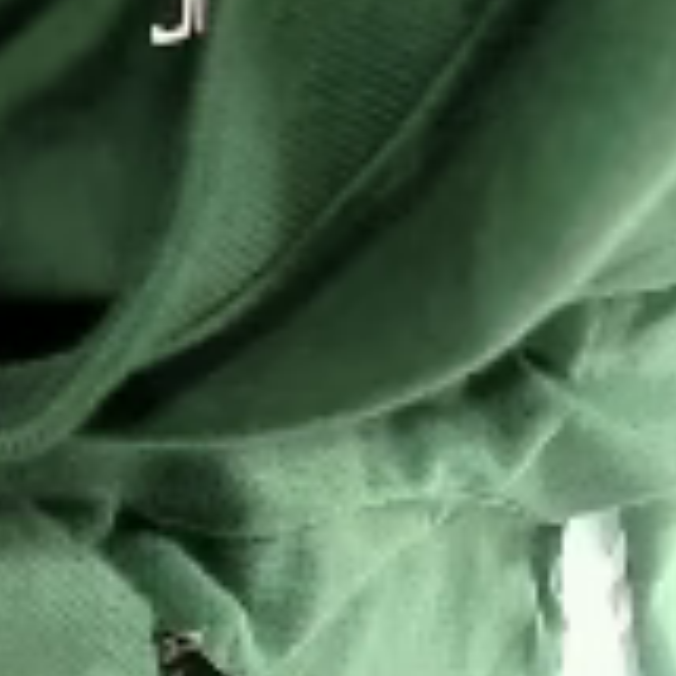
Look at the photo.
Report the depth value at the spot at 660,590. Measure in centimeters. 35.9 centimeters.
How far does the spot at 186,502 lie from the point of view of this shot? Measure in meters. 0.205 meters.
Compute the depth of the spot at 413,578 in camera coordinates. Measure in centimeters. 27.3 centimeters.
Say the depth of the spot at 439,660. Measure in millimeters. 286 millimeters.
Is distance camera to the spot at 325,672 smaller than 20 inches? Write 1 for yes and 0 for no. 1
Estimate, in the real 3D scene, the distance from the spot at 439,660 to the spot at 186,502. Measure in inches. 3.9 inches.
